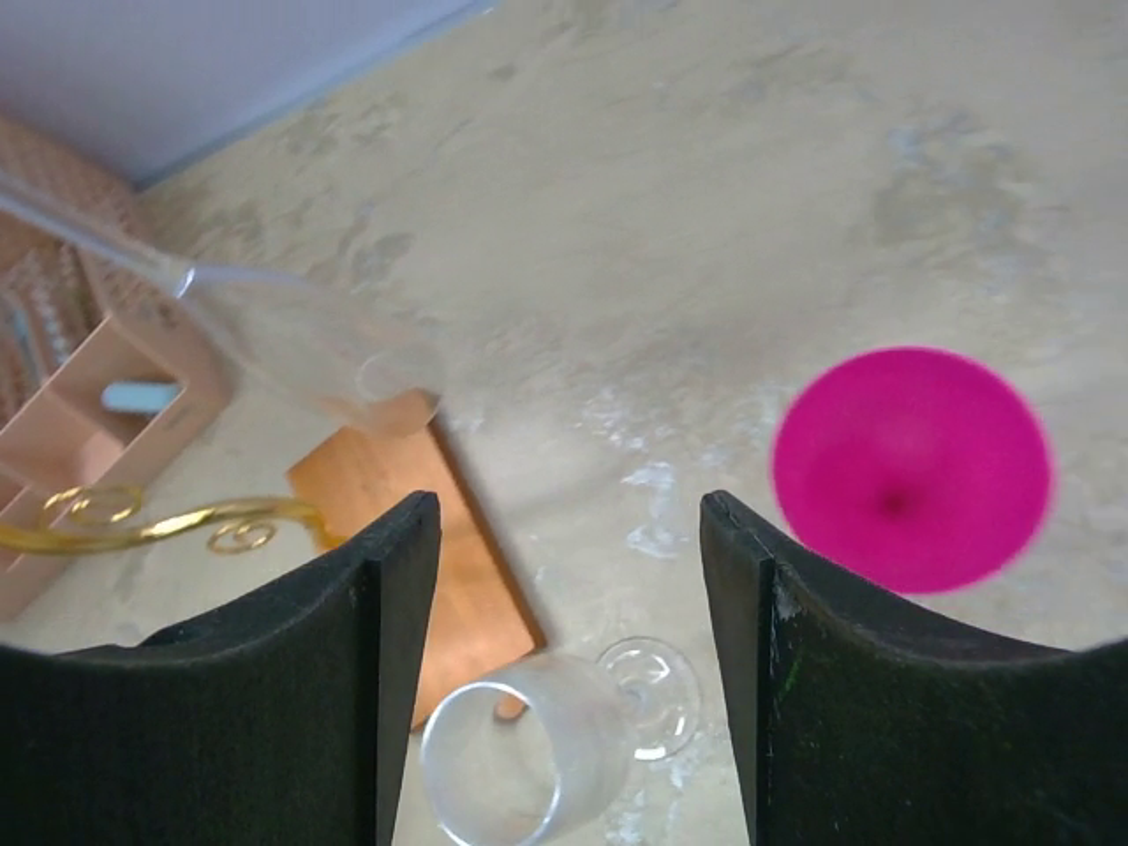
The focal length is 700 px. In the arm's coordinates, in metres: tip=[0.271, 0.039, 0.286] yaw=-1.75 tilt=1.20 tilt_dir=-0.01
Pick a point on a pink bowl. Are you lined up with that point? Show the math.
Pink bowl: at (913, 474)
Where the gripper would land if lowered straight down: (767, 579)
Error right in the image: about 0.076 m
Error up in the image: about 0.030 m
Image right, in the arm's axes = (cos(yaw), sin(yaw)) = (cos(-1.75), sin(-1.75)) = (-0.178, -0.984)
Image up, in the arm's axes = (-sin(yaw), cos(yaw)) = (0.984, -0.178)
Move = error right * image right + error up * image up = 0.076 * (-0.178, -0.984) + 0.030 * (0.984, -0.178) = (0.016, -0.080) m
New position = tip + move = (0.271, 0.039) + (0.016, -0.080) = (0.287, -0.041) m
Length of the move = sqrt(0.016^2 + (-0.080)^2) = 0.082 m
Lined up (within 0.02 m)? 0.082 >= 0.02, so no
